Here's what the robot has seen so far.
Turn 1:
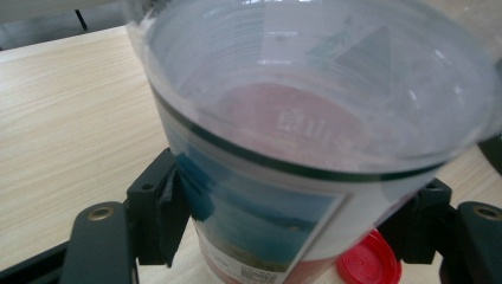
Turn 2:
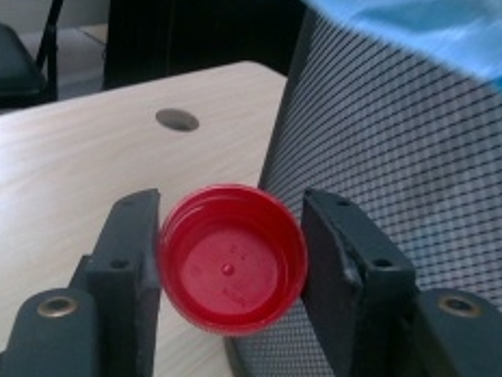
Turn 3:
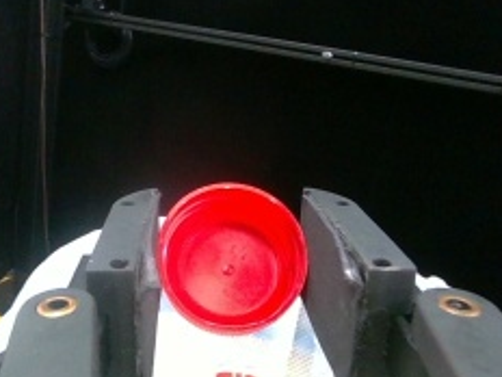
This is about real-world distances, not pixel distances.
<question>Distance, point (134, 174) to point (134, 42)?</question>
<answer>That's roughly 44.1 centimeters.</answer>
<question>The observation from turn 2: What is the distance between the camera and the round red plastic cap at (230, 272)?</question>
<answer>Estimated at 9.8 centimeters.</answer>
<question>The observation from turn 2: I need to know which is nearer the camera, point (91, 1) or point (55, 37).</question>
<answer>Going with point (55, 37).</answer>
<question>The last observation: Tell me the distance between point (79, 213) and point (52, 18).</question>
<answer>approx 70.0 centimeters</answer>
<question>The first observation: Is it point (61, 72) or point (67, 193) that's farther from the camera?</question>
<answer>Point (61, 72) is the more distant one.</answer>
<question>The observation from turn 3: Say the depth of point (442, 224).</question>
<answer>Maybe 128.3 centimeters.</answer>
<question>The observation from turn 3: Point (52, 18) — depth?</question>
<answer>Estimated at 144.6 centimeters.</answer>
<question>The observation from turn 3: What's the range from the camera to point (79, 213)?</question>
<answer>172.4 centimeters or so.</answer>
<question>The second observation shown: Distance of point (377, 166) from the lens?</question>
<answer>Roughly 17.3 centimeters from the viewpoint.</answer>
